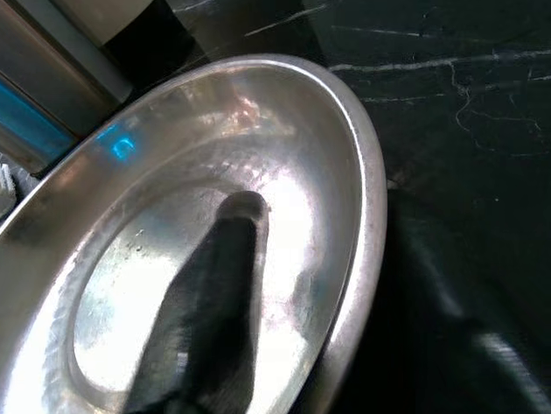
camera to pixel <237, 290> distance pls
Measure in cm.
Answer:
6.5
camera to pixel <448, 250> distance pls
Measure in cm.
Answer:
7.0
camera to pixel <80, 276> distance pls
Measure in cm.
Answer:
17.9
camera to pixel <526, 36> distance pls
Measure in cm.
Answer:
12.8
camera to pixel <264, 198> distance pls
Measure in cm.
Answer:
14.0
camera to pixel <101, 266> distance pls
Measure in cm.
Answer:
17.6
